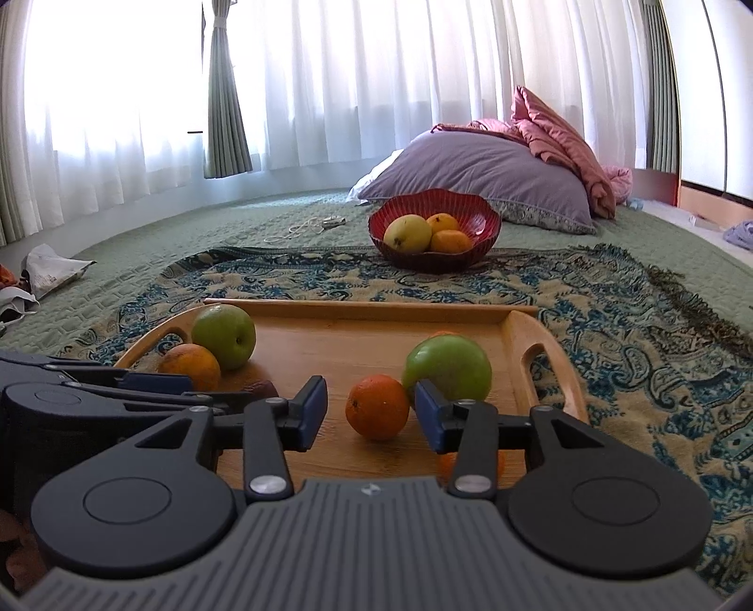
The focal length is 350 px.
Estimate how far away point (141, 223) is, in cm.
126.0
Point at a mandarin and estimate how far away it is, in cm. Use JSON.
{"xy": [378, 407], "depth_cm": 20.2}
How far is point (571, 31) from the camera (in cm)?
107.1
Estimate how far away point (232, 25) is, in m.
1.35
